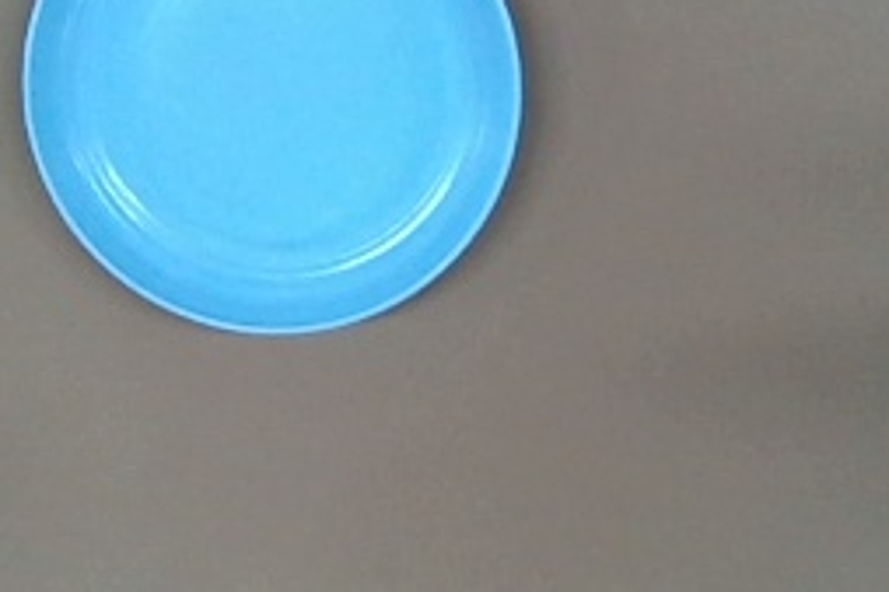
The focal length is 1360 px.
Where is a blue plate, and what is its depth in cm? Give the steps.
Pixel: (267, 61)
Edge pixels: (26, 85), (519, 85)
Apparent size = 519 - 26 = 493 px
Actual size ≈ 19.7 cm
Distance = focal length * actual size / apparent size = 1360 * 19.7 / 493 = 54.3 cm
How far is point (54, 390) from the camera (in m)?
0.59
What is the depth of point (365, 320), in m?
0.58
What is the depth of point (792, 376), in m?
0.58
